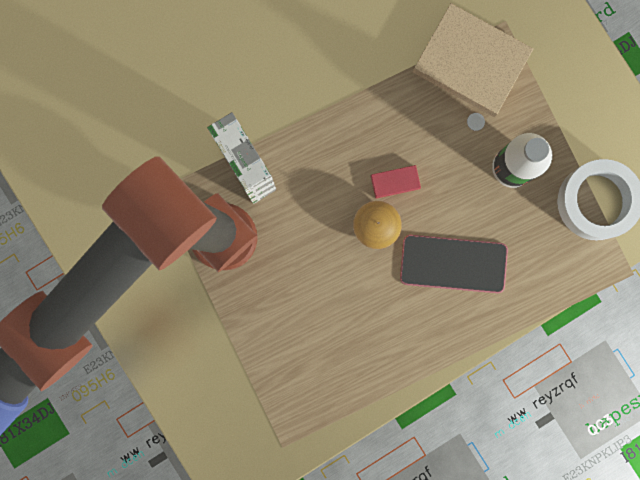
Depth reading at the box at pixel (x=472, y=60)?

5.2 ft

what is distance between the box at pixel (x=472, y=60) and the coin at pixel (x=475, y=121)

0.3 ft

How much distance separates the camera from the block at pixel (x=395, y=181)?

5.2 ft

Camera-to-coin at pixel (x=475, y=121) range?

5.3 ft

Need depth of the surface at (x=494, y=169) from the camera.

5.3 ft

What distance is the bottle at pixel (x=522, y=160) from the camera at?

4.8 ft

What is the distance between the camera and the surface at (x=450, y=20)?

5.2 ft

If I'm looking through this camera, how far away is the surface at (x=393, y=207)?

5.2 ft

